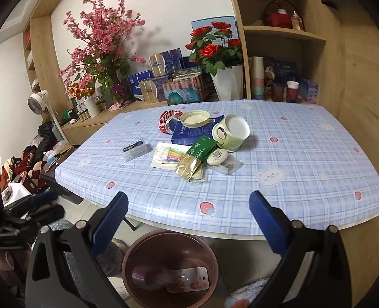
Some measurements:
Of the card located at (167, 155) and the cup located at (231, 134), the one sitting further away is the card.
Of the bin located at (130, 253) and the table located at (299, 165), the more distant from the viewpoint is the bin.
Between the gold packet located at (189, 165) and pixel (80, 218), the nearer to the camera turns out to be the gold packet located at (189, 165).
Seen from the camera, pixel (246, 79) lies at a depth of 57.9 cm.
